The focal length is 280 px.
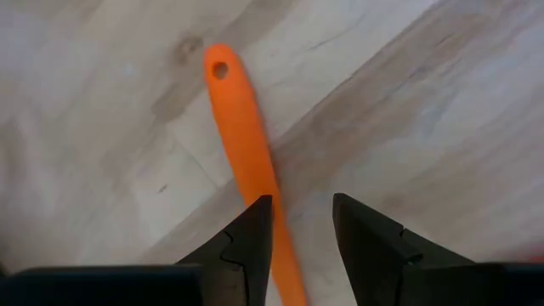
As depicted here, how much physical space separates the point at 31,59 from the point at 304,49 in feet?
0.465

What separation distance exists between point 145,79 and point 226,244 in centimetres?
9.7

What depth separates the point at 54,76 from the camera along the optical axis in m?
0.140

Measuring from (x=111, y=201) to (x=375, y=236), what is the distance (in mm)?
134

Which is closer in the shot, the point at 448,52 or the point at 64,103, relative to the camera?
the point at 448,52

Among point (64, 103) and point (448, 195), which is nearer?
point (448, 195)

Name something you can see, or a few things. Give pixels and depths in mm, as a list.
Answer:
- orange spatula [242, 135]: 112 mm

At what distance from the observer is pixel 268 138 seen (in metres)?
0.120

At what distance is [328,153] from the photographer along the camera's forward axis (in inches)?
4.53

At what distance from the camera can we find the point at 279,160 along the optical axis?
12.0 cm

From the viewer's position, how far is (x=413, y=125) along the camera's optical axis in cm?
10.6

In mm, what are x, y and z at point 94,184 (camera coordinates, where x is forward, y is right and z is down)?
(145, -95, 15)

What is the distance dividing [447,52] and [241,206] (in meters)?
0.103

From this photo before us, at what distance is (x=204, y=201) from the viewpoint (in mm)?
131

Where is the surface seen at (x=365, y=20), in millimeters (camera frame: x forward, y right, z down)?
(104, 35, -51)

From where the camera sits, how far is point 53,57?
0.452 ft

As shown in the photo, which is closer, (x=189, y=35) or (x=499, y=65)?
(x=499, y=65)

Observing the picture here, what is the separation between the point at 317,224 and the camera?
121 millimetres
